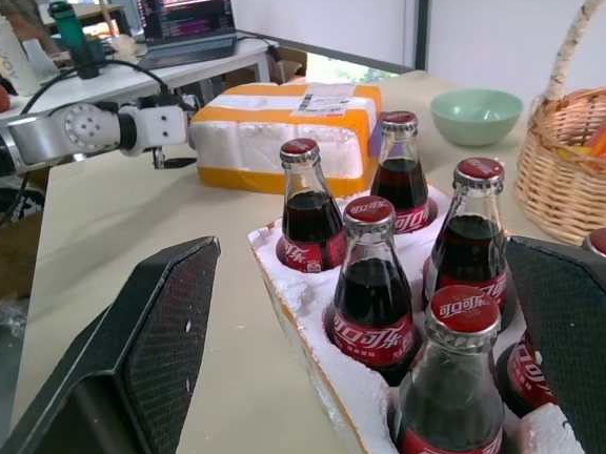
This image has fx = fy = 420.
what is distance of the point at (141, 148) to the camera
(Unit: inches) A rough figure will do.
21 inches from the camera.
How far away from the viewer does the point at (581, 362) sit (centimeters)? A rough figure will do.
That's 7 centimeters.
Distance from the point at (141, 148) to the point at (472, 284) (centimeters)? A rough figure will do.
Approximately 43 centimeters.
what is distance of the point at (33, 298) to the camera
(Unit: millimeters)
About 467 millimeters.
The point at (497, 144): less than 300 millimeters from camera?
no
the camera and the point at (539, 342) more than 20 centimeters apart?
no
